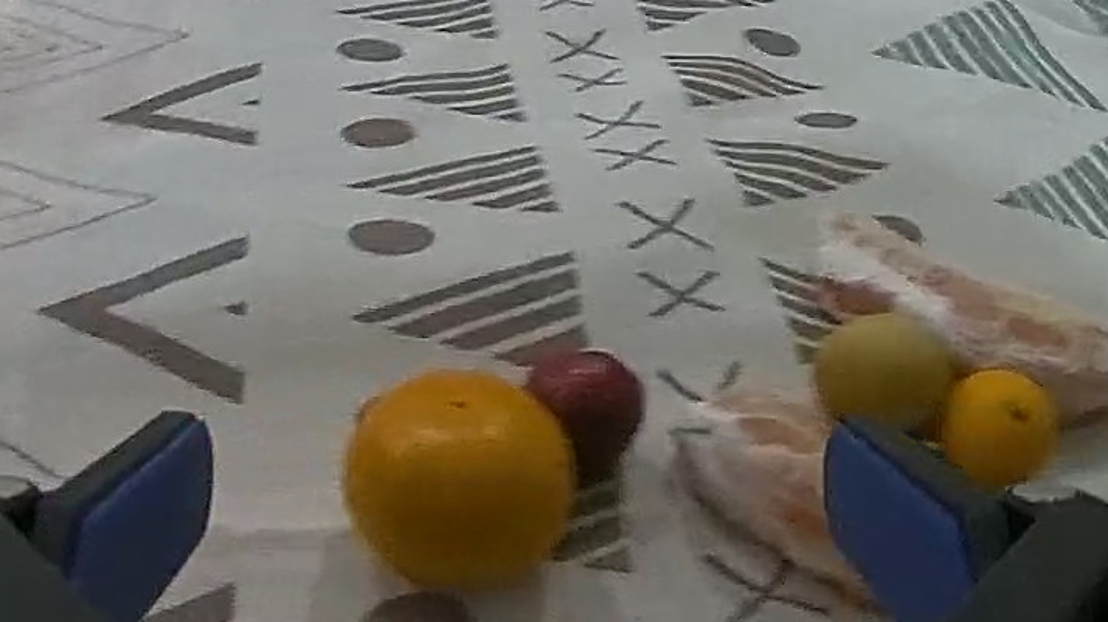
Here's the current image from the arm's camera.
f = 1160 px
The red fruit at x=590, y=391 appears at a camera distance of 20.9 centimetres.
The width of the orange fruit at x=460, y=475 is 3.8 centimetres.
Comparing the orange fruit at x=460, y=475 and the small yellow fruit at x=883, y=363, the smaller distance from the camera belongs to the orange fruit.
